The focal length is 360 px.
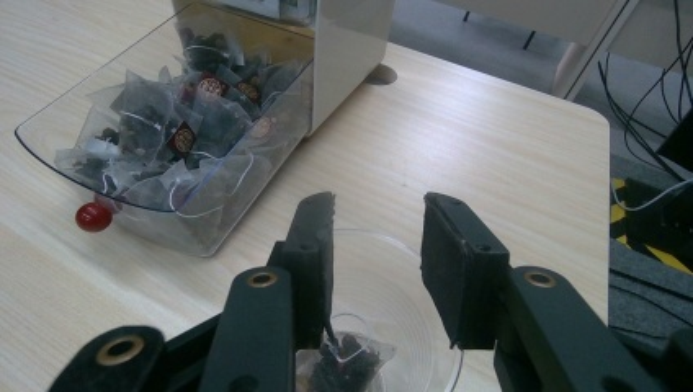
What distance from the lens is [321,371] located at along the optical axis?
168 millimetres

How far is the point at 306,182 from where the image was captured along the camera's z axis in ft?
0.908

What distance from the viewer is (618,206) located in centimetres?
122.1

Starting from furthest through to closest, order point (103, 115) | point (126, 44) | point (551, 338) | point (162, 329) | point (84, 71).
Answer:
point (126, 44) > point (84, 71) > point (103, 115) > point (162, 329) > point (551, 338)

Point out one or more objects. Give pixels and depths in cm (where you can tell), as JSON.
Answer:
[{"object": "clear cup", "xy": [401, 276]}, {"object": "tea bag", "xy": [340, 360], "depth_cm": 16.7}]

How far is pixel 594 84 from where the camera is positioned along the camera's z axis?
1685 mm

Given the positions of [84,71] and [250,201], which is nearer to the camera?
[250,201]

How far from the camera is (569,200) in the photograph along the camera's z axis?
295 millimetres

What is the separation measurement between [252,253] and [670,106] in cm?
210.8

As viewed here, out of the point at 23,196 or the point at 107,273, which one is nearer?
the point at 107,273

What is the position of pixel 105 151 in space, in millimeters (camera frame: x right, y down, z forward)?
(-157, -29, 230)

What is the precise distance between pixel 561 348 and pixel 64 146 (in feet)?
0.899

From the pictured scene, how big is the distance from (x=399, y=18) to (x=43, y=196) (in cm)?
208.8

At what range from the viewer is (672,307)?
1.016 metres

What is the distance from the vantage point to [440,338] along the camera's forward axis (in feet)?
0.607

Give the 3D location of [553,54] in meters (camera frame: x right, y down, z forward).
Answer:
(1.111, -0.757, 1.890)

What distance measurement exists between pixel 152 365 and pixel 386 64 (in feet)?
1.331

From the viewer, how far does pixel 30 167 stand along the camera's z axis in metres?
0.262
